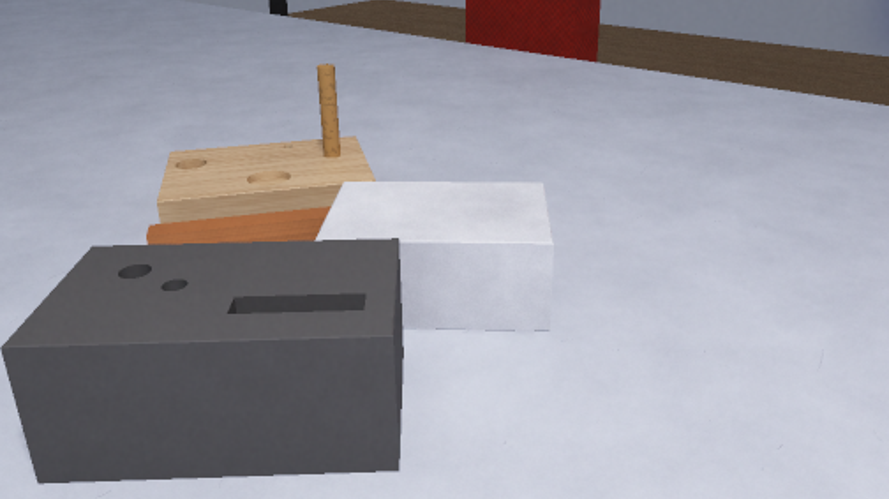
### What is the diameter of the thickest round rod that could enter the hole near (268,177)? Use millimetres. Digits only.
28

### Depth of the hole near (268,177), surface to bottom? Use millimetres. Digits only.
5

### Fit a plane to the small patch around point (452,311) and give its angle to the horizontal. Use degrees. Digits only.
90

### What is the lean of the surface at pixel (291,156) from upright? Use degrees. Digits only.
90

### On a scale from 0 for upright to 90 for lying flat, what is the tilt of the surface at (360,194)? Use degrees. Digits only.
90

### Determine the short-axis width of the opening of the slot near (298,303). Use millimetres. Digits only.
13

